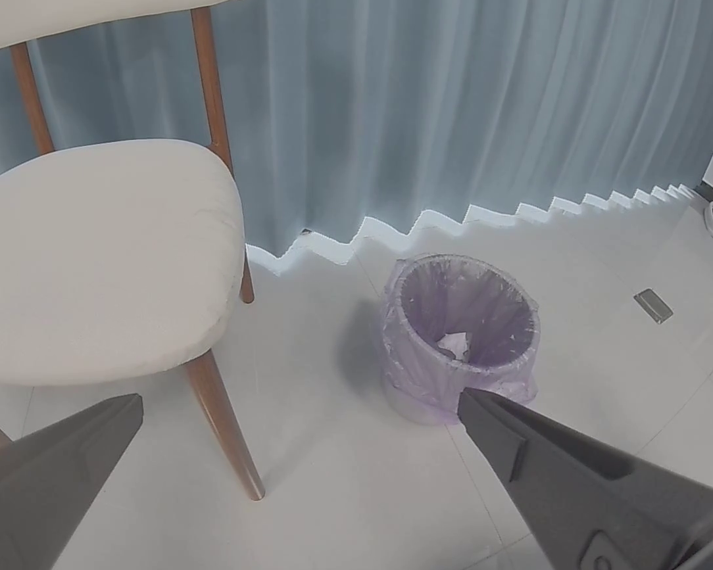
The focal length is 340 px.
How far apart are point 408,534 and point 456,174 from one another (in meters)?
0.89

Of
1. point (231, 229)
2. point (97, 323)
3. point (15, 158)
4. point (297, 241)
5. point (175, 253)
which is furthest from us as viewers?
point (297, 241)

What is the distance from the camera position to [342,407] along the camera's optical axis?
2.084ft

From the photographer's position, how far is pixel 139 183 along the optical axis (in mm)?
300

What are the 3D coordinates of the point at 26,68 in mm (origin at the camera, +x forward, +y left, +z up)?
(285, 483, 310)

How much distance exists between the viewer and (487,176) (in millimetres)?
1051

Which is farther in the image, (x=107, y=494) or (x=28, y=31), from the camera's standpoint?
(x=107, y=494)

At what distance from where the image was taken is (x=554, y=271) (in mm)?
976

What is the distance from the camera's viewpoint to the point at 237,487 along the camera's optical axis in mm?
506

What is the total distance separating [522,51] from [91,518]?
1.40 metres

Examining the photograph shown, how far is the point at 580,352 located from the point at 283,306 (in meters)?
0.73

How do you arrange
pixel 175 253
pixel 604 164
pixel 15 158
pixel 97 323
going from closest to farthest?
pixel 97 323 < pixel 175 253 < pixel 15 158 < pixel 604 164

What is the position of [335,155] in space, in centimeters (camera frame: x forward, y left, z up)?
(74.7, 4.4, 29.8)

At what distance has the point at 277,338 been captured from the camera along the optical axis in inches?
28.65

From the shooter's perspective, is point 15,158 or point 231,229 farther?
point 15,158

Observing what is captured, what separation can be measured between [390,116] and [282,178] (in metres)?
0.32

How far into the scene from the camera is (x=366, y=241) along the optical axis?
998mm

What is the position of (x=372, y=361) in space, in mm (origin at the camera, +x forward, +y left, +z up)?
(723, -36, -161)

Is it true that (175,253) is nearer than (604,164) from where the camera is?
Yes

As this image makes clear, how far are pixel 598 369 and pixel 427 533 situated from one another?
54.6 cm

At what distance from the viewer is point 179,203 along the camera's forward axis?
279mm

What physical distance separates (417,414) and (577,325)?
0.58 metres

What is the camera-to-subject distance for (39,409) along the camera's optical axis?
49.5 centimetres
